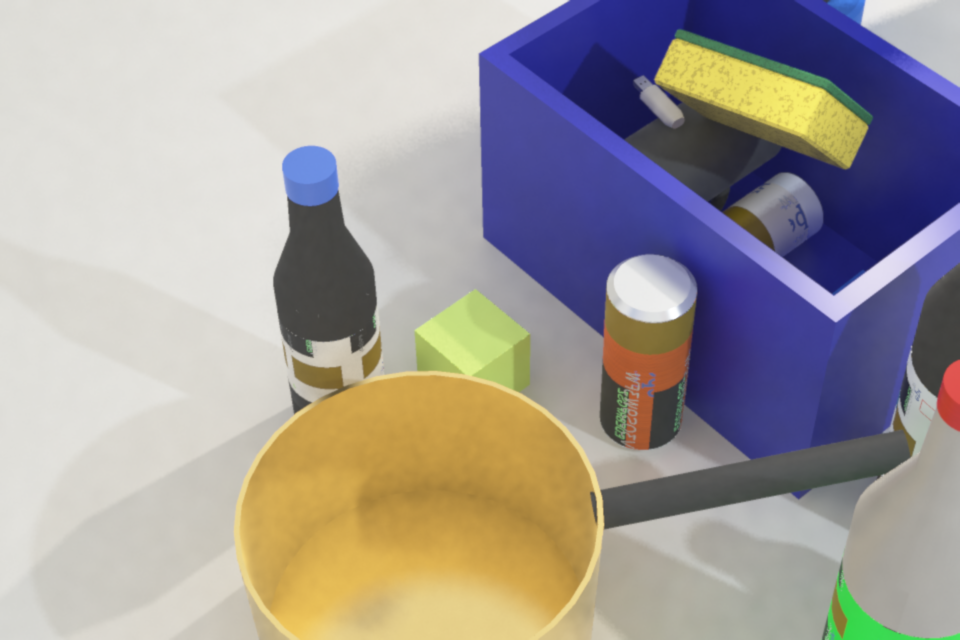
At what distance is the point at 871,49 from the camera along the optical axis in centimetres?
110.4

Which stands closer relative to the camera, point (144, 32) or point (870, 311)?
point (870, 311)

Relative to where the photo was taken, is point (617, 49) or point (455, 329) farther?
point (617, 49)

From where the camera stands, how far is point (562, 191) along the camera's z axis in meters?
1.12

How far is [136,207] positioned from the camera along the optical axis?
1.26m

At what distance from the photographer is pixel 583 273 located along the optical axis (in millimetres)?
1151

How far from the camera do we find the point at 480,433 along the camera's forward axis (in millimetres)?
1041

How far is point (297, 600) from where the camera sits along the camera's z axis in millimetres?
1042

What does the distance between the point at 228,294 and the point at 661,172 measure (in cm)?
33.6

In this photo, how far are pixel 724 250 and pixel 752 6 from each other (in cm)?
24.1

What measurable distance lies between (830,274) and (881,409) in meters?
0.14

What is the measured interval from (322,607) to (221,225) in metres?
0.33

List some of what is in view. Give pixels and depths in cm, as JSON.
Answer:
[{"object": "cube", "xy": [475, 343], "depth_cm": 110.7}, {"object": "plug", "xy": [659, 103], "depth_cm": 115.8}]

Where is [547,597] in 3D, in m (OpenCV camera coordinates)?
(0.040, 0.165, 1.041)

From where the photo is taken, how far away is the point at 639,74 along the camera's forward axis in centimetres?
122.6

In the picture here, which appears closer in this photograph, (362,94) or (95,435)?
(95,435)

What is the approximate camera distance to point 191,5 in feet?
4.63

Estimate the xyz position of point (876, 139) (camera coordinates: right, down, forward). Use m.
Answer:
(0.259, -0.118, 1.145)
